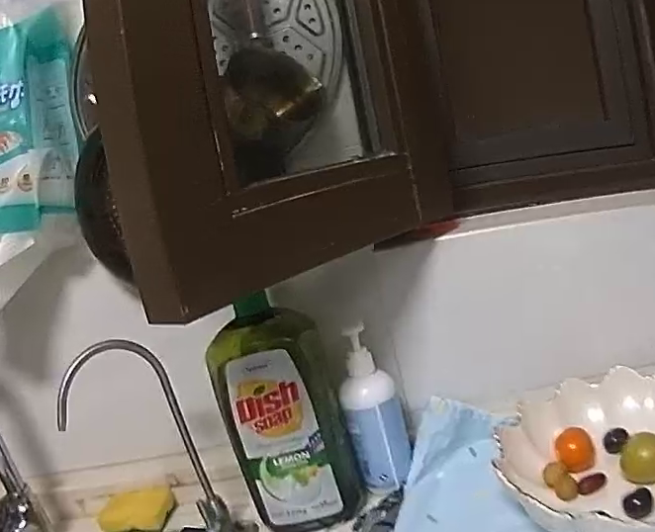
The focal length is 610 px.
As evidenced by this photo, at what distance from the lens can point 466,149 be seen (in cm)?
75.2

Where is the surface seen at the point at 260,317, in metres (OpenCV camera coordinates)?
(-0.064, 0.048, 0.575)

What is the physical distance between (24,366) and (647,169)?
33.40 inches

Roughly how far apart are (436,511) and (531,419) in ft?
0.447

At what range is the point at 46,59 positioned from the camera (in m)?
0.613

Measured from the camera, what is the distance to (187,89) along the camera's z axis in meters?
0.408

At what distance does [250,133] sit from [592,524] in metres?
0.433

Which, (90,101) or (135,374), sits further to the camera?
(135,374)

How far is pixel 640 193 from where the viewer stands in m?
0.629

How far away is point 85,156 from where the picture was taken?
626mm

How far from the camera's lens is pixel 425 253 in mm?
628

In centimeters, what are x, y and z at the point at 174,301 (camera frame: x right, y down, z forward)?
(-10.5, 2.1, 40.6)

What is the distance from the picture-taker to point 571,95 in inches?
28.27

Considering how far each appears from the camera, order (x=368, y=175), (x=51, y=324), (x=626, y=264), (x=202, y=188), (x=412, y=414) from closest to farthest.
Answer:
(x=202, y=188)
(x=368, y=175)
(x=626, y=264)
(x=412, y=414)
(x=51, y=324)

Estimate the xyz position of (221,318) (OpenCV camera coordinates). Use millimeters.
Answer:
(-120, 56, 672)

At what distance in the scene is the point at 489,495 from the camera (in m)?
0.554

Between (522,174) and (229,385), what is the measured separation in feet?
1.453

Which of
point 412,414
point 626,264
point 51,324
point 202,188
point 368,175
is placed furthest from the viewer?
point 51,324

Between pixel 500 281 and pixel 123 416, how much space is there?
486 millimetres

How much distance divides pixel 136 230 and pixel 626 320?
0.509 meters

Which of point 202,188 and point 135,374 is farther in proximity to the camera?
point 135,374

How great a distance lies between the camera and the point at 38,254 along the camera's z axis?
645 millimetres

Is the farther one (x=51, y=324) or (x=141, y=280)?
(x=51, y=324)
